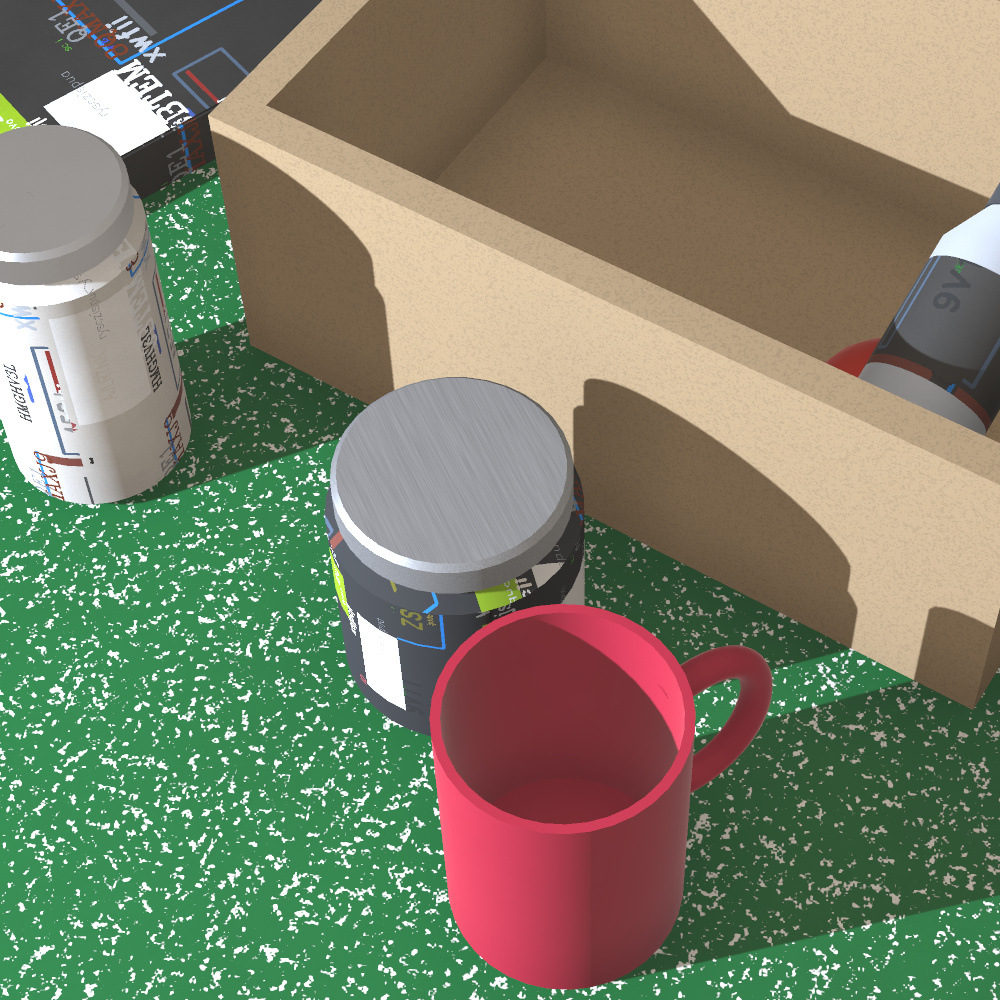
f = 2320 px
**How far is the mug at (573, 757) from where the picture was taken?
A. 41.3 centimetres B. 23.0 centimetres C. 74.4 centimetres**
C

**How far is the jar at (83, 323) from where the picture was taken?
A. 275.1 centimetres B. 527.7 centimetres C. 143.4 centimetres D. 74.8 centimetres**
D

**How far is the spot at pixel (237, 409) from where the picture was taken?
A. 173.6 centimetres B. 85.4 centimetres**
B

